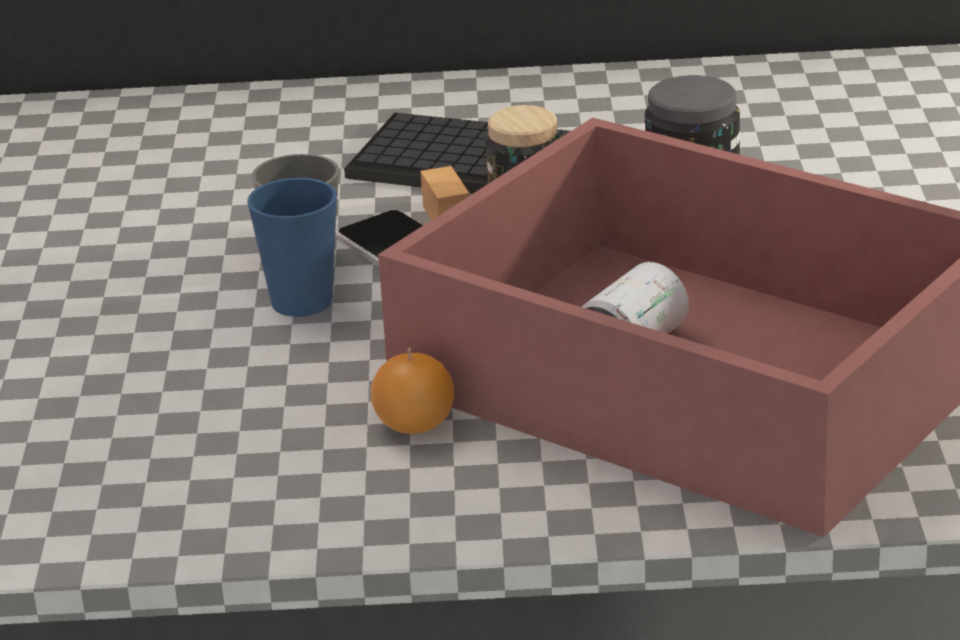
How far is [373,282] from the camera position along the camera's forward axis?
2.066m

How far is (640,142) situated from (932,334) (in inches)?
14.38

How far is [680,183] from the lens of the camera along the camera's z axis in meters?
2.013

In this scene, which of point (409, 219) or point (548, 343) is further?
point (409, 219)

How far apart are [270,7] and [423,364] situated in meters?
0.736

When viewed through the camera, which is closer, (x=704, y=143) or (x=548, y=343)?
(x=548, y=343)

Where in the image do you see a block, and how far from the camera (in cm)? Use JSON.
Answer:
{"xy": [441, 190], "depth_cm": 213.5}

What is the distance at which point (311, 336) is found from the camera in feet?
6.520

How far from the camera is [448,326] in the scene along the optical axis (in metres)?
1.838

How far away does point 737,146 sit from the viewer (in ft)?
6.770

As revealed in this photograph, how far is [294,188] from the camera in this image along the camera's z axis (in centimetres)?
202.5

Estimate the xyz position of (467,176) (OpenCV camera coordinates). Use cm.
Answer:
(-1.2, -13.4, 221.0)

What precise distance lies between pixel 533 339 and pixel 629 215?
0.308 m

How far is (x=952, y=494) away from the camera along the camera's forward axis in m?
1.736

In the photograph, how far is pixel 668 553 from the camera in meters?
1.687

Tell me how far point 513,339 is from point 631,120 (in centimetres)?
58.9

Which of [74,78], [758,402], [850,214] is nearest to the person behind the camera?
[758,402]

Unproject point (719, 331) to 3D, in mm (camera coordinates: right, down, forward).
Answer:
(198, 10, 1956)
